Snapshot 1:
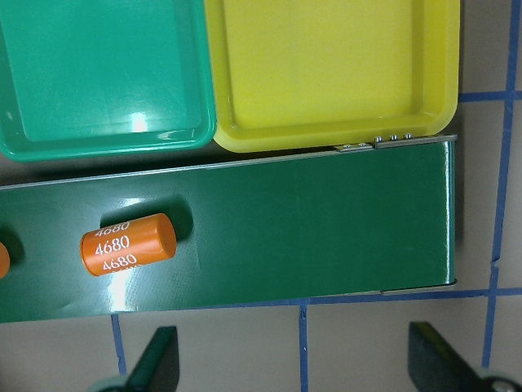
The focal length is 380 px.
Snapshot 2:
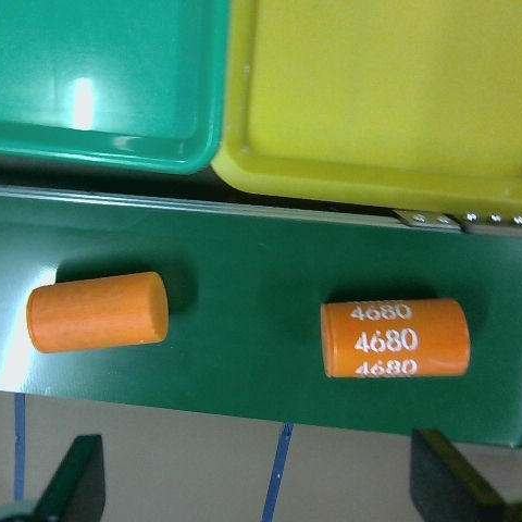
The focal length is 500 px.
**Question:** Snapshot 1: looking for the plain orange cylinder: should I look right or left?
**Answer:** Left.

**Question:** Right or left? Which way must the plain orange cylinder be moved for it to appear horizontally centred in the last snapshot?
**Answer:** Right.

